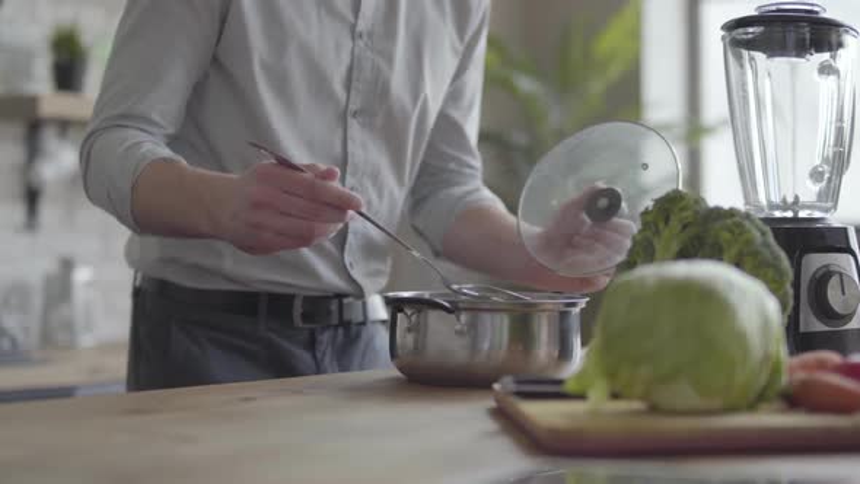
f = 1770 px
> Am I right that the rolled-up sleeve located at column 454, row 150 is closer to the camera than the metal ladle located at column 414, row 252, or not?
No
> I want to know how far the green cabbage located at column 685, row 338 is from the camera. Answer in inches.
In camera coordinates, the green cabbage located at column 685, row 338 has a depth of 58.4 in.
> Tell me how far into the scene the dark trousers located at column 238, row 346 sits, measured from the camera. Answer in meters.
In this image, the depth of the dark trousers located at column 238, row 346 is roughly 2.133 m.
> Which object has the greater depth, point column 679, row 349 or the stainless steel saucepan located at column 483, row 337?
Looking at point column 679, row 349 and the stainless steel saucepan located at column 483, row 337, the one further back is the stainless steel saucepan located at column 483, row 337.
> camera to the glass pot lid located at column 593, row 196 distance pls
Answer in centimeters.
In this image, the depth of the glass pot lid located at column 593, row 196 is roughly 198.0 cm.
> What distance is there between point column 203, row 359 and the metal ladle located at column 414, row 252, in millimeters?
Taking depth into account, point column 203, row 359 and the metal ladle located at column 414, row 252 are 386 mm apart.
